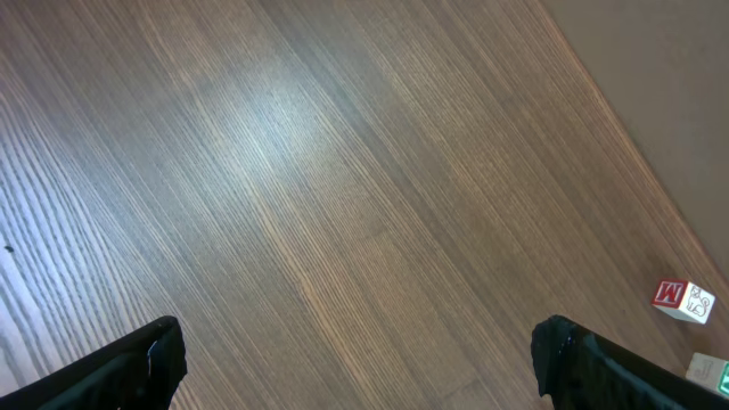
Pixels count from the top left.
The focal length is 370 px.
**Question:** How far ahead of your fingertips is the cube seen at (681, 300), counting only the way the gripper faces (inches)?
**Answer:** Looks like 8.0 inches.

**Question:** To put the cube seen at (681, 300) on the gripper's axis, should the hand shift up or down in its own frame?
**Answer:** It's down.

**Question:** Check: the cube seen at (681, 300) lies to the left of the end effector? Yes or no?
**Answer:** No

